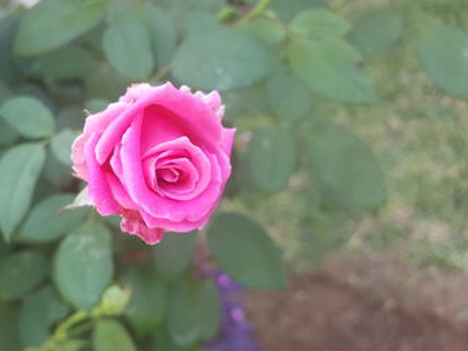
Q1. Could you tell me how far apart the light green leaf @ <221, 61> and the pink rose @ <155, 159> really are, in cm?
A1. The real-world distance between the light green leaf @ <221, 61> and the pink rose @ <155, 159> is approximately 19.9cm.

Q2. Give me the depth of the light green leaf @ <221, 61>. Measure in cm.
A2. Measured from the camera, the light green leaf @ <221, 61> is 69.3cm away.

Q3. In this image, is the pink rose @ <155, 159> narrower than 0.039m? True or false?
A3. False.

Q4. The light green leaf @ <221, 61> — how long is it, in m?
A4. The maximum extent of the light green leaf @ <221, 61> is roughly 0.057m.

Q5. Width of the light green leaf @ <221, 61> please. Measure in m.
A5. A grasp on the light green leaf @ <221, 61> requires a jaw opening of about 0.035m.

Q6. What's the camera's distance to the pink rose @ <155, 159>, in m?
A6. Along the camera's viewing axis, the pink rose @ <155, 159> is 0.506m out.

